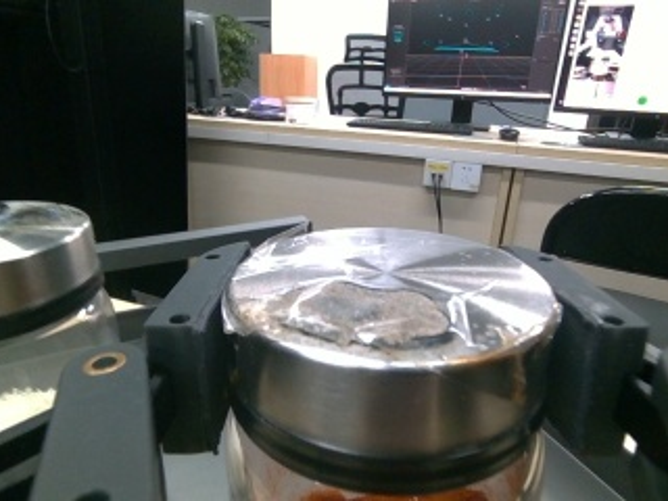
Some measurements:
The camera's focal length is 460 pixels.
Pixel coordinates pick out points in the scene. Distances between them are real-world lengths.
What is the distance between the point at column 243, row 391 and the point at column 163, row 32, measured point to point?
4.9 feet
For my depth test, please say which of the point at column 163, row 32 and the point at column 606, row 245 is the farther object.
the point at column 163, row 32
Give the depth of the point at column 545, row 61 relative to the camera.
5.2 feet
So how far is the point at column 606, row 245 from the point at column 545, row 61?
3.3 feet
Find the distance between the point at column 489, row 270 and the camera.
0.3 feet
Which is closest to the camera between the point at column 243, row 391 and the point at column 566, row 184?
the point at column 243, row 391
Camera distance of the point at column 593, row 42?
4.8 feet
